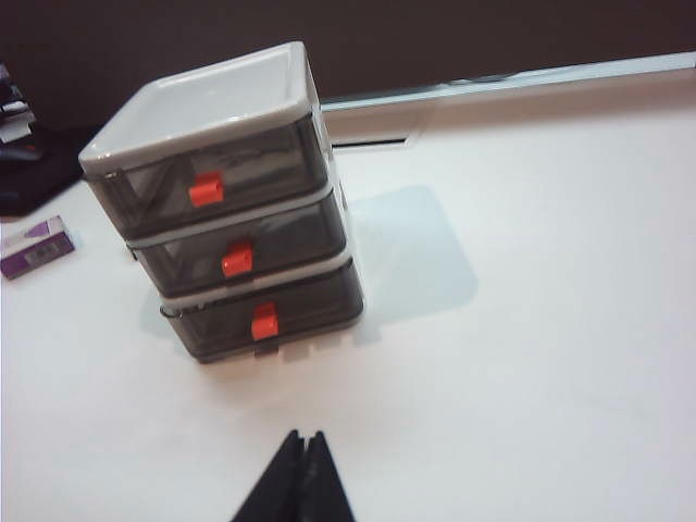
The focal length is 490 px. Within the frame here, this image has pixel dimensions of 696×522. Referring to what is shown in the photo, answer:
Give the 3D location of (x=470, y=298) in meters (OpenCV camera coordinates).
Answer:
(0.080, 0.027, 0.339)

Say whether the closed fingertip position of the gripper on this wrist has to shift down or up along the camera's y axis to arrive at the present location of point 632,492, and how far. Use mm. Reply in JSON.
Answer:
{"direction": "down", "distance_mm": 63}

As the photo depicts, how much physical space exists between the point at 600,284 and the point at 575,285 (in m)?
0.015

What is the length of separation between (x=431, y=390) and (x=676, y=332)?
0.140m

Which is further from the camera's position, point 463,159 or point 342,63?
point 342,63

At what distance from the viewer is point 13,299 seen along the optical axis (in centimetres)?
49.4

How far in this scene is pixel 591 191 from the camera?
0.405 metres

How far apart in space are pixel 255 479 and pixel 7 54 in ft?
3.219

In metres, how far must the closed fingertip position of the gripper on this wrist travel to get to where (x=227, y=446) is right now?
0.213

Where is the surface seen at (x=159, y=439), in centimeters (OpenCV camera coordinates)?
(-11.8, 11.0, 30.2)

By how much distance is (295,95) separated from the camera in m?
0.273

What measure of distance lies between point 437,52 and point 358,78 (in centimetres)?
11.7

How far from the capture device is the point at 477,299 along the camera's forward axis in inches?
13.22

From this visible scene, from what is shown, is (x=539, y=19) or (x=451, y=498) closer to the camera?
(x=451, y=498)

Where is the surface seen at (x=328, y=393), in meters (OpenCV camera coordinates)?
(-0.015, 0.081, 0.300)

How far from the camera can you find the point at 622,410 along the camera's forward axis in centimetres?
24.6

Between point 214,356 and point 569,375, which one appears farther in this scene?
point 214,356

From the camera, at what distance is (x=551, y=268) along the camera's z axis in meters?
0.343

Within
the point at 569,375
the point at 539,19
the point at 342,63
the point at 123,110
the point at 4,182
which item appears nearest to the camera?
the point at 569,375

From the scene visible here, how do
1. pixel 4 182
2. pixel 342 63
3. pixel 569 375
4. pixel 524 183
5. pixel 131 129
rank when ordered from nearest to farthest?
pixel 569 375, pixel 131 129, pixel 524 183, pixel 342 63, pixel 4 182

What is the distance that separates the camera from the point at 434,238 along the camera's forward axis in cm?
40.7

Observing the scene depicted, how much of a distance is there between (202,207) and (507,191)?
27.1 cm

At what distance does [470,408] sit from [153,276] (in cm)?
20.4

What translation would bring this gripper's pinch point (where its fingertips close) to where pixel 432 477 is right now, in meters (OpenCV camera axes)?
(0.047, 0.069, 0.146)

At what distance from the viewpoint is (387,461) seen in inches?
10.02

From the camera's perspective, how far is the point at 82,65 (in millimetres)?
848

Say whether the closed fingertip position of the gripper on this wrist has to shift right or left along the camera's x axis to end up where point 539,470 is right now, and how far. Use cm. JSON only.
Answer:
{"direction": "right", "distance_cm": 9.6}
